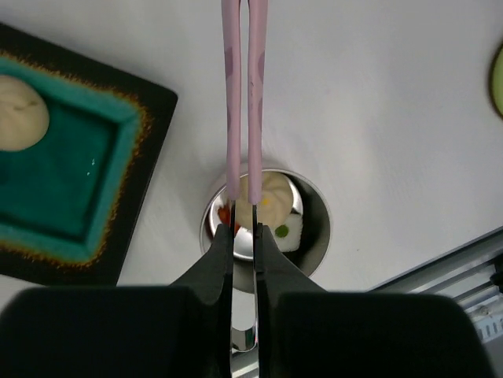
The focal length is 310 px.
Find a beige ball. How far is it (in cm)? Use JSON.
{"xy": [23, 109], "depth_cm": 23.3}
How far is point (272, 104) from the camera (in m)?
0.300
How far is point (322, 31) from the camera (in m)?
0.292
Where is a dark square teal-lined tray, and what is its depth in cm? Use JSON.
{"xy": [72, 189], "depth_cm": 28.1}
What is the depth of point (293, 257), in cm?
9.9
